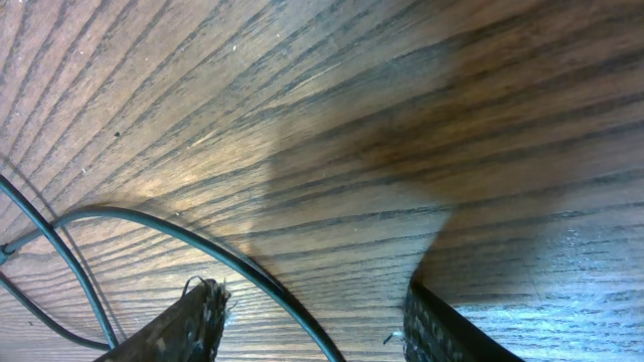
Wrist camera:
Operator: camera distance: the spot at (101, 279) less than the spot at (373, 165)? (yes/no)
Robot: no
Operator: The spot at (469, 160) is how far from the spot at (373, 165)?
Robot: 22 mm
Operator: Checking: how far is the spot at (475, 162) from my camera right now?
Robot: 72 mm
